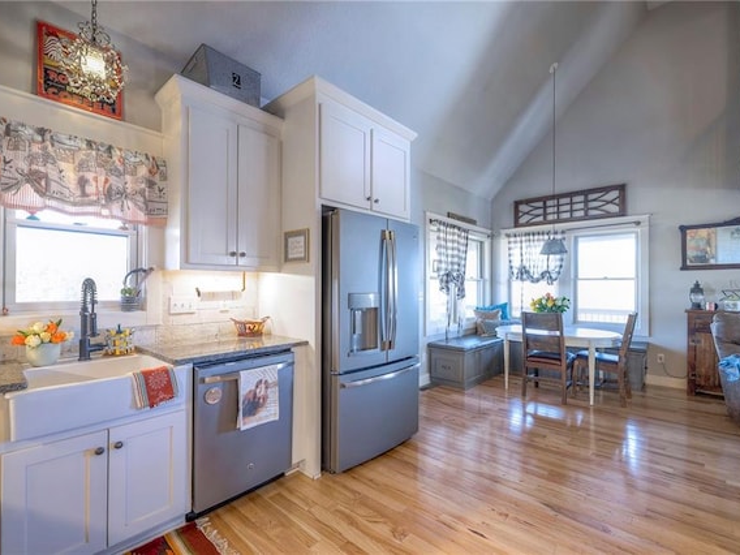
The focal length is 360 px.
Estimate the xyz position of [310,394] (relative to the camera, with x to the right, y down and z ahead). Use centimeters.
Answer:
(-41, 81, 249)

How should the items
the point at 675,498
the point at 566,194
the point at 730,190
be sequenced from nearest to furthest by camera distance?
1. the point at 675,498
2. the point at 730,190
3. the point at 566,194

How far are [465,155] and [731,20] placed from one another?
11.0ft

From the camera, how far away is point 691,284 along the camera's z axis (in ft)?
14.2

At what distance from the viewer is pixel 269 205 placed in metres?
2.70

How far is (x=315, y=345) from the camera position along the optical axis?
8.10 feet

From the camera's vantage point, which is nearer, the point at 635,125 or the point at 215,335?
the point at 215,335

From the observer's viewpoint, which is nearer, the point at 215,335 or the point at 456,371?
the point at 215,335

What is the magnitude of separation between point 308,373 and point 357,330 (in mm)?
452

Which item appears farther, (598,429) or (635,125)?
(635,125)

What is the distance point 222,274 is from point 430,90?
294 centimetres

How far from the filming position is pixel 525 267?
563 cm

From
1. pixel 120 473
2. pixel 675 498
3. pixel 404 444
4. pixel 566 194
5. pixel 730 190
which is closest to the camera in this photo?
pixel 120 473

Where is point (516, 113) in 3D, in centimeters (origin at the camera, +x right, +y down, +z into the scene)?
(205, -228, 491)

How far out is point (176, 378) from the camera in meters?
1.93

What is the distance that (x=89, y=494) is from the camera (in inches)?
65.8

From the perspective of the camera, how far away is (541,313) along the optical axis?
153 inches

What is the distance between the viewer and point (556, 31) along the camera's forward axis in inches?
162

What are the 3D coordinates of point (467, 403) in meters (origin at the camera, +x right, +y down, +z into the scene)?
(1.08, 1.39, 3.93)

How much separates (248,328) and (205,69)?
1.81 metres

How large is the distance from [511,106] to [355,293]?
3867 millimetres

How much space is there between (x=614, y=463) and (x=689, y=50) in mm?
5101

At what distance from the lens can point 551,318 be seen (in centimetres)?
378
